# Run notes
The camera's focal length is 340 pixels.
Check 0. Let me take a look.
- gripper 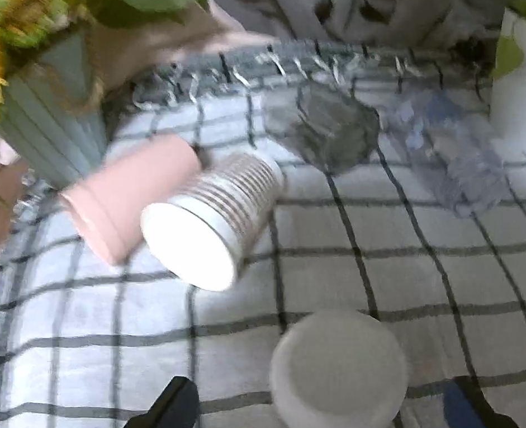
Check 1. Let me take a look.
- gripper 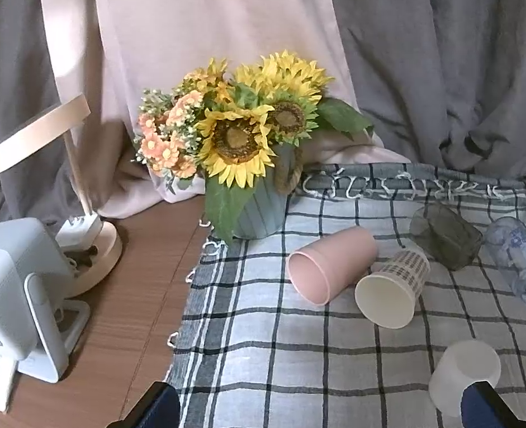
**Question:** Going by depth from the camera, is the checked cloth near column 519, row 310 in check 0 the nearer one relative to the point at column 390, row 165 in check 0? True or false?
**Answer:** True.

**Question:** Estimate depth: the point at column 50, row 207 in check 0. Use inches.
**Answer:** 13.6 inches.

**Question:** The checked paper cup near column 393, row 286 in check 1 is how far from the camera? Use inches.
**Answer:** 13.5 inches.

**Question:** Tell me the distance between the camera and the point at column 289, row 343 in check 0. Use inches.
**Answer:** 5.6 inches.

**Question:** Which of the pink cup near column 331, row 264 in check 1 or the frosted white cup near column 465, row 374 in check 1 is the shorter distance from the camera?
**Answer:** The frosted white cup.

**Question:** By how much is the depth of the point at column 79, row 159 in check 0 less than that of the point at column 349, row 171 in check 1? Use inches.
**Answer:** 9.8 inches.

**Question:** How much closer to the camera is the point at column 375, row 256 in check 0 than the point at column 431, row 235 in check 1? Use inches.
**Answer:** 8.9 inches.

